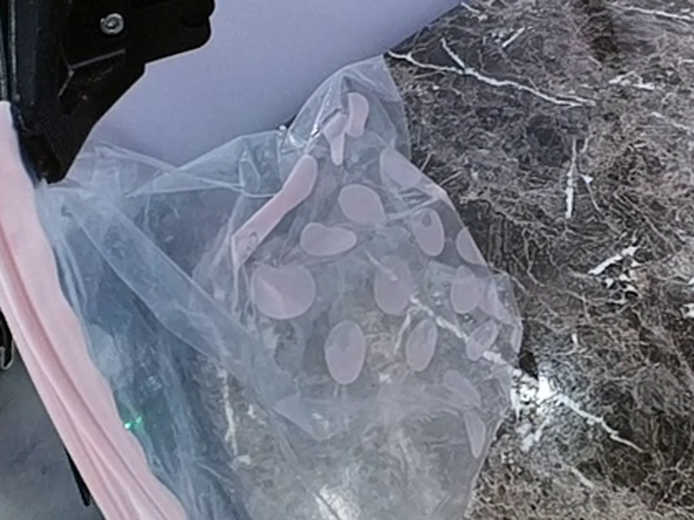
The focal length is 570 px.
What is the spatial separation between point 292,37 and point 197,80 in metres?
0.13

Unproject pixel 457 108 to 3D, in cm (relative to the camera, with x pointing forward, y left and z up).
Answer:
(54.0, -10.9, 15.0)

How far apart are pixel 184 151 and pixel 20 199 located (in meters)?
0.62

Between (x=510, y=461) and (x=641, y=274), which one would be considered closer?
(x=510, y=461)

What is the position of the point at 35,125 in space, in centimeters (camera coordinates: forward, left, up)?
(9.4, 5.8, 2.6)

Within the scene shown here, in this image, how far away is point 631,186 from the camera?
39.4cm

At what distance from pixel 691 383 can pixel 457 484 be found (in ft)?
0.52

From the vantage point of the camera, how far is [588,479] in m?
0.29

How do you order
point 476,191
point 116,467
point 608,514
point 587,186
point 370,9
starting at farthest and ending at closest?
point 370,9
point 476,191
point 587,186
point 608,514
point 116,467

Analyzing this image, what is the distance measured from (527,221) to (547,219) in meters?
0.02

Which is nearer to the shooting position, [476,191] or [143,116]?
[476,191]

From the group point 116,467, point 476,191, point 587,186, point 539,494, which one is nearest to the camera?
point 116,467

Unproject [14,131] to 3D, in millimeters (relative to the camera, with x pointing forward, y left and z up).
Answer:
(91, 62, 24)

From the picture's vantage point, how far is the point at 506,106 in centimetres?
51.0

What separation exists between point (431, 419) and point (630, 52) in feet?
1.30

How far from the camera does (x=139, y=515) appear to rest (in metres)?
0.10

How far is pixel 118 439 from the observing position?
9.8 centimetres

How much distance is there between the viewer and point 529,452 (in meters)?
0.32

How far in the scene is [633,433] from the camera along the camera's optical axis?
0.961 ft

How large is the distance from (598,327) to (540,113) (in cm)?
22.6

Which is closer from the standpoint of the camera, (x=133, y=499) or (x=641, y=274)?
(x=133, y=499)

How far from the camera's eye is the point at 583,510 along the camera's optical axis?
0.28 meters

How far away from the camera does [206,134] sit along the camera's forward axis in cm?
68.6
